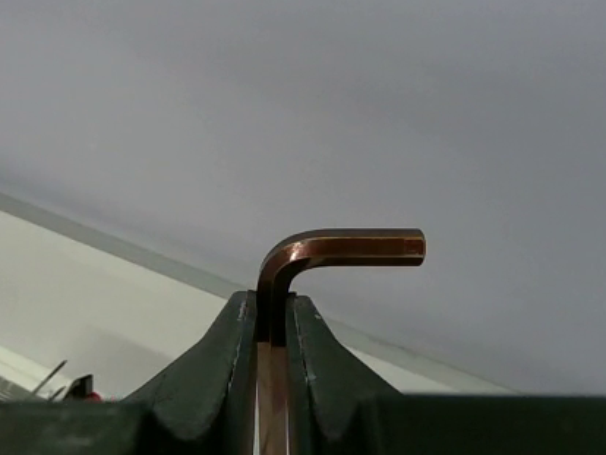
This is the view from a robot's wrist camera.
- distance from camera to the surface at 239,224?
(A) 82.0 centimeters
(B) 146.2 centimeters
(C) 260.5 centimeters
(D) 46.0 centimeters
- D
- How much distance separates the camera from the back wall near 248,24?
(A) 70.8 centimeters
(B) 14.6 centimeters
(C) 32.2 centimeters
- C
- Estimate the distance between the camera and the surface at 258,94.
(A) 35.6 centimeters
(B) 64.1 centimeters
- A
